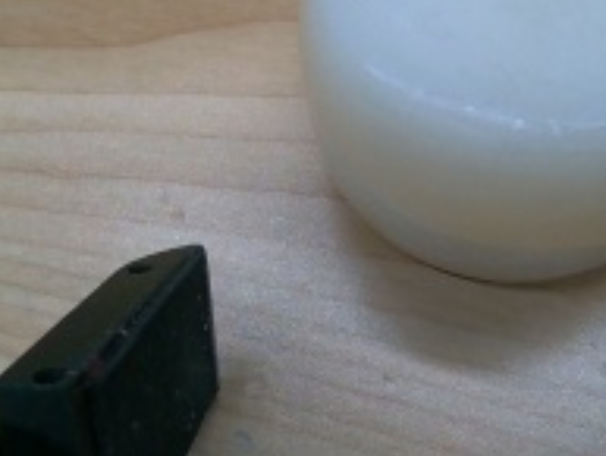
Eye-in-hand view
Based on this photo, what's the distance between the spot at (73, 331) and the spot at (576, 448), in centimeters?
I get 6.8 cm.
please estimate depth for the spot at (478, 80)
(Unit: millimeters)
Estimated at 82 mm.
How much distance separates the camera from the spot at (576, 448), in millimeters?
Its depth is about 92 mm.
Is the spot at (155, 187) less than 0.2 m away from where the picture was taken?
yes
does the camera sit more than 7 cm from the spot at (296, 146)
yes
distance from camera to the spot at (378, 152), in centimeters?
It's 8.9 cm away.
